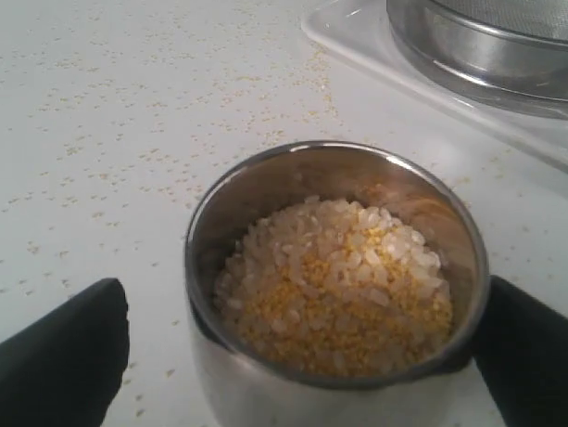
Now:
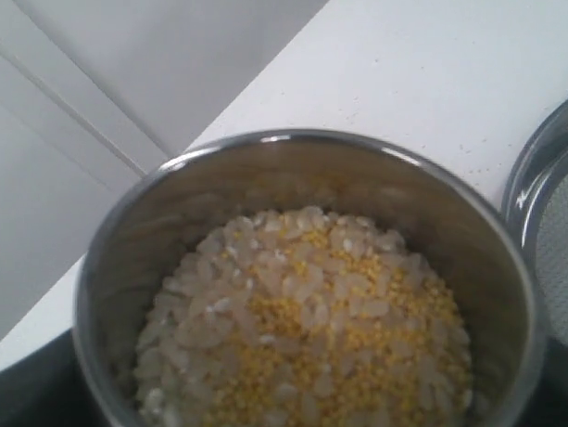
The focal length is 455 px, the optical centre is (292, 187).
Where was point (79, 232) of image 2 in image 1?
out of view
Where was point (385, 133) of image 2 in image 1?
out of view
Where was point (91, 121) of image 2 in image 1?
out of view
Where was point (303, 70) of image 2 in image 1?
out of view
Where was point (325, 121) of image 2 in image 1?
out of view
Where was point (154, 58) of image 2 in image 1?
out of view
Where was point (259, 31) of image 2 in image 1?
out of view
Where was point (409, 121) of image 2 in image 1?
out of view
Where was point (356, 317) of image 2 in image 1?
moved
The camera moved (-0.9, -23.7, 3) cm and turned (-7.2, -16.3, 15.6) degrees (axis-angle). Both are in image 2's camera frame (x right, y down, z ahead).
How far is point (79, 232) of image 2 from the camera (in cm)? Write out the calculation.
Match in image 1: out of view, so can't triangulate
Estimated depth ≈ 86.6 cm
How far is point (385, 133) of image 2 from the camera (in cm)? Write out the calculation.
Match in image 1: out of view, so can't triangulate
Estimated depth ≈ 35.8 cm
